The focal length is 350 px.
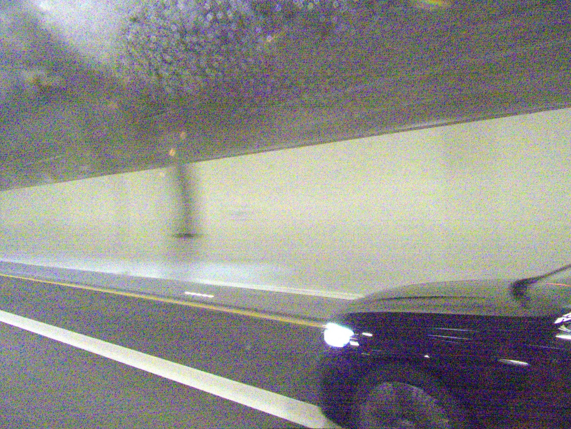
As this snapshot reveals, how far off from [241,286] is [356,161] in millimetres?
3796

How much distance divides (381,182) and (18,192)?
15.9 metres

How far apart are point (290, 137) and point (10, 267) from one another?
11781 millimetres

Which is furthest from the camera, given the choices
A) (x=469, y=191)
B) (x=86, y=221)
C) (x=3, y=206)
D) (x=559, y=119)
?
(x=3, y=206)

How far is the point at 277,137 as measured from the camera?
754 cm

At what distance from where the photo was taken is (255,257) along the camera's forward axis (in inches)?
320

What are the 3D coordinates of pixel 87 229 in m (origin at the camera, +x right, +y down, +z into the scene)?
(-6.92, 0.52, 12.57)

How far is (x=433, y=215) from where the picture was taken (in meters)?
6.05

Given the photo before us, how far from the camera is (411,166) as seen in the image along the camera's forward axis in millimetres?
6187

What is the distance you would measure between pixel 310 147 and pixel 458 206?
3.03 meters

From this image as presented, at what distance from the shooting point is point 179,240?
9.78 metres

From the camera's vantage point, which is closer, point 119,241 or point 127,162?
point 127,162

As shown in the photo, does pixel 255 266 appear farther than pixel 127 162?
No

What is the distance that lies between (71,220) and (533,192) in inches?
554

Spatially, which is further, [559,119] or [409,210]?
[409,210]

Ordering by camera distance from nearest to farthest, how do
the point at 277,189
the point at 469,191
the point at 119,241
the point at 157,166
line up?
the point at 469,191
the point at 277,189
the point at 157,166
the point at 119,241

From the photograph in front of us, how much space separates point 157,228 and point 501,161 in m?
8.78

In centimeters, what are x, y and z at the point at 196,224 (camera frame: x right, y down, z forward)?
(-234, 26, 941)

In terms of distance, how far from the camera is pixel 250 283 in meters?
8.04

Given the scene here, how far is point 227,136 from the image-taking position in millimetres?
8251

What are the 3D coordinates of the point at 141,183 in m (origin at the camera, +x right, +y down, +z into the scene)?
(-4.26, -0.89, 10.60)

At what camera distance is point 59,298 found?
7592 mm

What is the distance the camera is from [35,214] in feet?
48.7
